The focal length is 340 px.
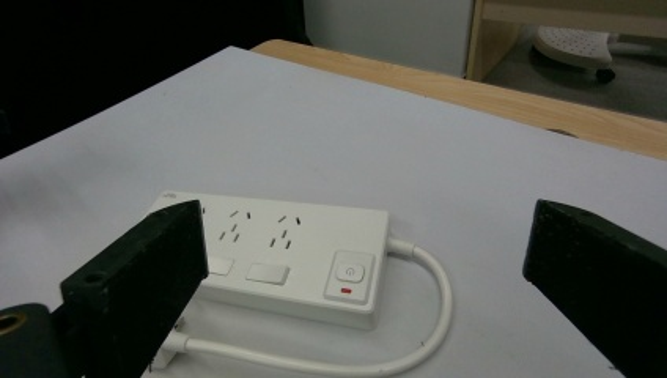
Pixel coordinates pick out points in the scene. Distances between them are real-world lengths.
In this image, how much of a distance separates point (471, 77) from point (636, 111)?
591mm

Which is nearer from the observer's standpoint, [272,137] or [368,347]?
[368,347]

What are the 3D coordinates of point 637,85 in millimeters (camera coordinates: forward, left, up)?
(1345, -1207, 407)

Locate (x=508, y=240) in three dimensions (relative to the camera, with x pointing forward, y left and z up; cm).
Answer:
(25.9, -13.4, -3.9)

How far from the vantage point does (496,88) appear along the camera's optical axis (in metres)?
0.450

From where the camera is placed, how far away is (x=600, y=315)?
7.4cm

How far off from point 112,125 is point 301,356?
435 millimetres

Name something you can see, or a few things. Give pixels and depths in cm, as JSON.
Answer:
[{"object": "strip", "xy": [276, 257], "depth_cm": 24.9}]

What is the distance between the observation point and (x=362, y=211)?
0.269 m

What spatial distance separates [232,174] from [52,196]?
207 mm

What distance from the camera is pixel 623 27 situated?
1.090 meters

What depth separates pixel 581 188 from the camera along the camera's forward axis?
11.27 inches

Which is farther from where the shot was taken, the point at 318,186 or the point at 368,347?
the point at 318,186

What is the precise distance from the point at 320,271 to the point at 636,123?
0.380m

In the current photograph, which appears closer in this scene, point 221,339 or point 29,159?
point 221,339

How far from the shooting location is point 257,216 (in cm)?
28.0

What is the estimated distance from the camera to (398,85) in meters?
0.483

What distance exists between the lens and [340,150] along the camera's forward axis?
14.42 inches
